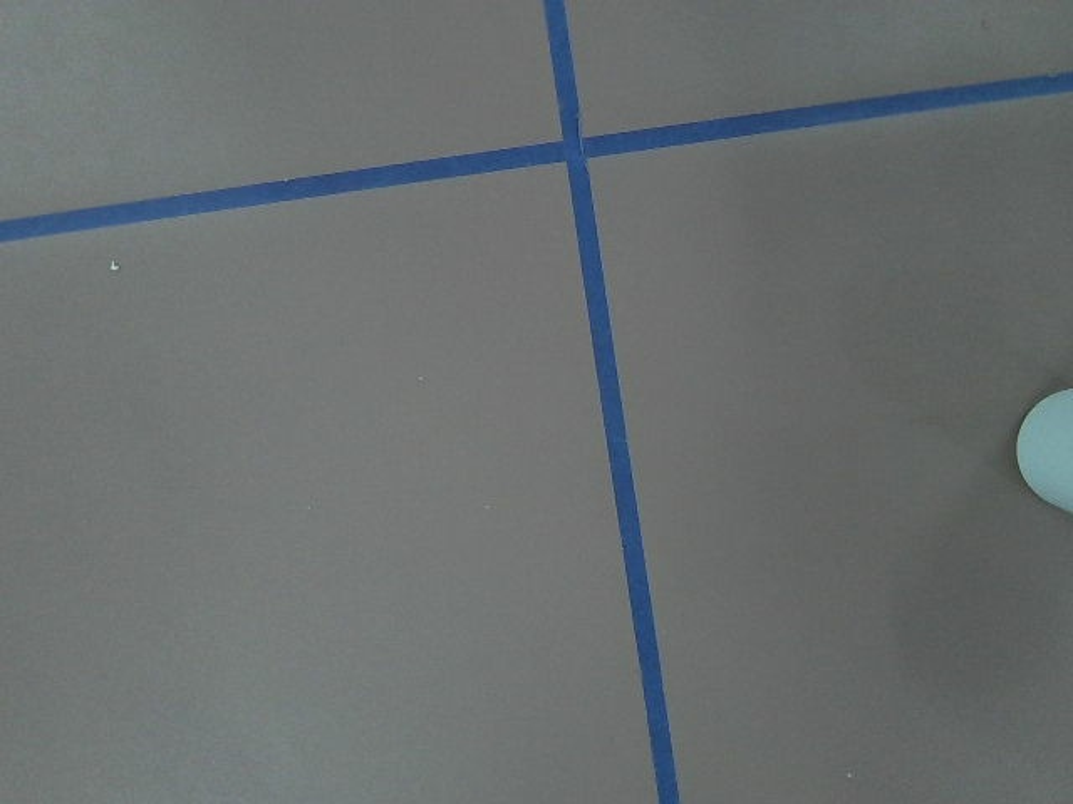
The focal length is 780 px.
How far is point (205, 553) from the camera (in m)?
0.374
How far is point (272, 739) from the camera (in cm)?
37.6
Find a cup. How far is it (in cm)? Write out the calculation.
Pixel: (1050, 449)
Edge pixels: (1043, 399), (1043, 499)
Size in the image = 499 - 399 = 100 px
Physical size ≈ 4.7 cm
Depth = focal length · physical size / size in the image = 780 · 4.7 / 100 = 36.7 cm
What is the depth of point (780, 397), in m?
0.376
